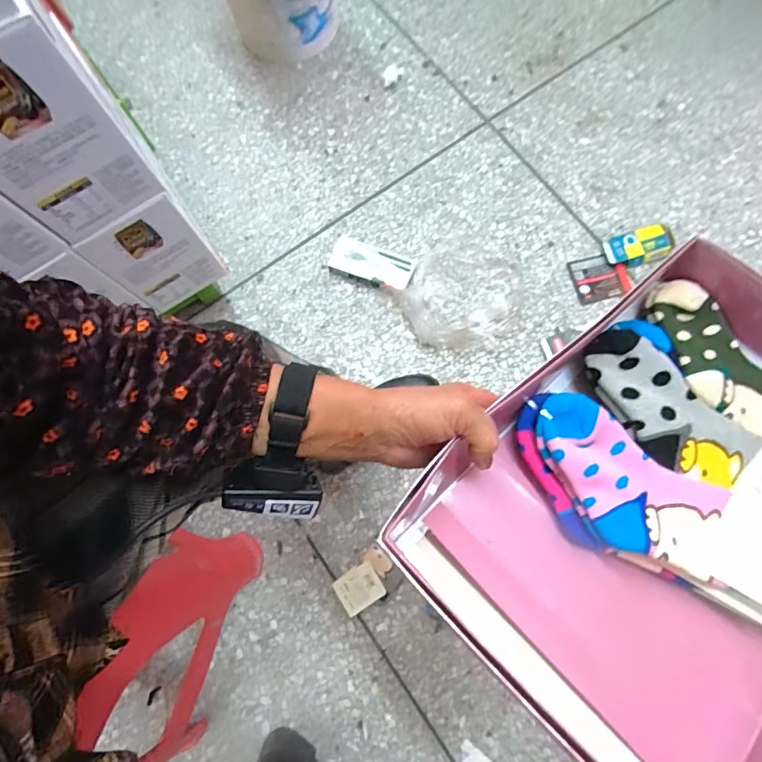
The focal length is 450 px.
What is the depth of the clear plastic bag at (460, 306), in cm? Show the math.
Opposite edges: (399, 300), (521, 300)
Real span ≈ 23.3 cm
Apparent span = 521 - 399 = 122 px
Depth = focal length * real span / apparent span = 450 * 23.3 / 122 = 85.9 cm
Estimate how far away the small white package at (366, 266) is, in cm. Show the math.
Opposite edges: (332, 250), (411, 278)
Real span ≈ 16.7 cm
Apparent span = sqrt((411 - 332)^2 + (278 - 250)^2) = 84 px
Depth = focal length * real span / apparent span = 450 * 16.7 / 84 = 89.5 cm
